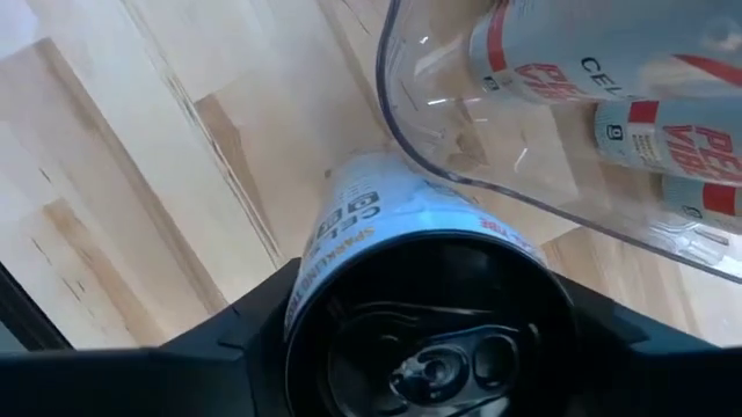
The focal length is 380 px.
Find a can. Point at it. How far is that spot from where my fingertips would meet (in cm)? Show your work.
Where the fingertips would meet: at (415, 273), depth ~ 10.9 cm
Can: at (429, 294), depth ~ 6.7 cm
Forward = object depth - fingertip depth = 6.7 - 10.9 = -4.2 cm
Right of the fingertips ~ -0.2 cm
Down from the fingertips ~ -0.3 cm
Total distance = sqrt(forward**2 + right**2 + down**2) = sqrt((-4.2)**2 + (-0.2)**2 + (-0.3)**2) = 4.2 cm
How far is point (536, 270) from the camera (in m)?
0.068
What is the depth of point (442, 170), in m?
0.217
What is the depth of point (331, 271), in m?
0.065
